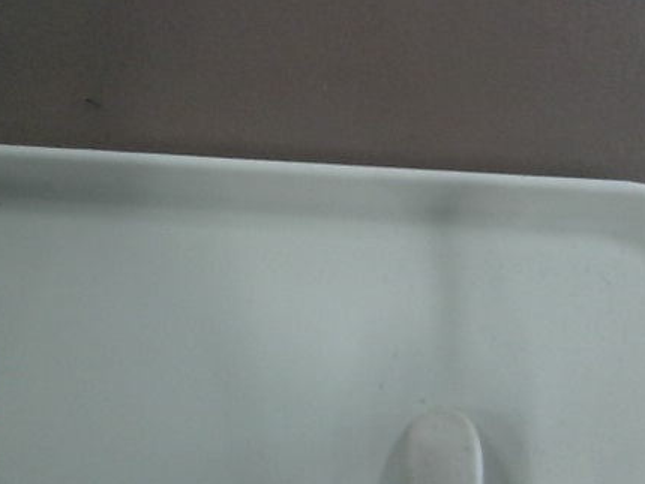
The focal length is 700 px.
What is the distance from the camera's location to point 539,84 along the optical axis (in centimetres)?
18.3

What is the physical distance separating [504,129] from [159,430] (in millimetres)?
116

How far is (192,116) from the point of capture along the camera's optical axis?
0.610 ft

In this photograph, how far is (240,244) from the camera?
0.179 meters

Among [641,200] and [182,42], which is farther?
[182,42]

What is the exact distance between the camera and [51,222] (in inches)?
7.14

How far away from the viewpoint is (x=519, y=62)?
0.184 metres

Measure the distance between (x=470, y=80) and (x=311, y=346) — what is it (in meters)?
0.082

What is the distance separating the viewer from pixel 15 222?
0.596 ft

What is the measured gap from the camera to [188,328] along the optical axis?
0.176 metres

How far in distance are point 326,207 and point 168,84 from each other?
5.4cm

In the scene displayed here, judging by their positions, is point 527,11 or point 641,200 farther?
point 527,11

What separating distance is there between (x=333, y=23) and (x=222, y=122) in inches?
1.60

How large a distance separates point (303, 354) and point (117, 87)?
0.086 meters

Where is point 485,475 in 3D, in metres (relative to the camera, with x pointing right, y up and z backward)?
(0.039, -0.056, -0.167)

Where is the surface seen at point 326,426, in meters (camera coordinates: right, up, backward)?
(0.001, -0.045, -0.171)

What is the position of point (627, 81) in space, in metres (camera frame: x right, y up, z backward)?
(0.082, 0.043, -0.182)

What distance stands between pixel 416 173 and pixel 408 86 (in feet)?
0.093

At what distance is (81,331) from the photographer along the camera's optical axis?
0.581 feet

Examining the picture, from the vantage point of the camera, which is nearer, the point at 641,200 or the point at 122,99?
the point at 641,200

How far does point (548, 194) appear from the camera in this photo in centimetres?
17.0
